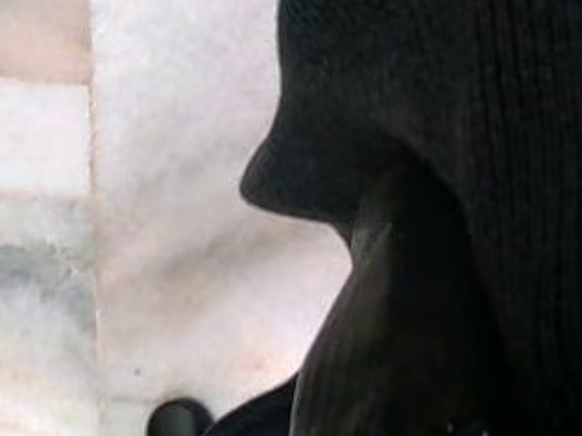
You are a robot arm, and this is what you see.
### Give me the depth of the surface at 150,344. Use inches. Roughly is fine.
27 inches

### From the camera's point of view, is the surface at 122,130 more than 20 inches away? Reply YES or NO.
YES

### Camera distance of the surface at 47,143? Use inches. Roughly is fine.
29 inches

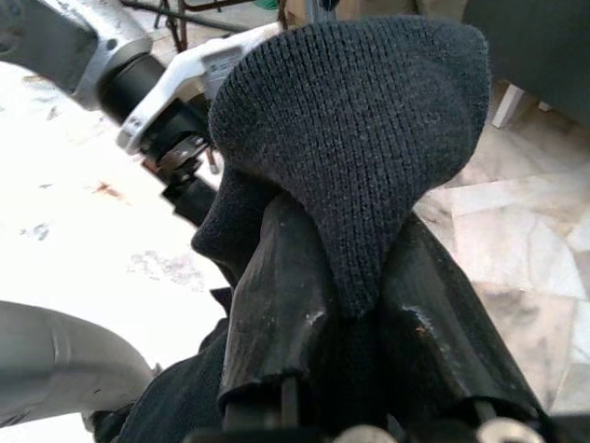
### Give me the depth of the surface at 23,257. Use inches. Roughly is fine.
40 inches

### From the camera's point of view, is the surface at 551,394 more than 10 inches away? Reply YES or NO.
YES

### Camera distance of the surface at 289,181? Use inches. Roughly is fine.
3 inches

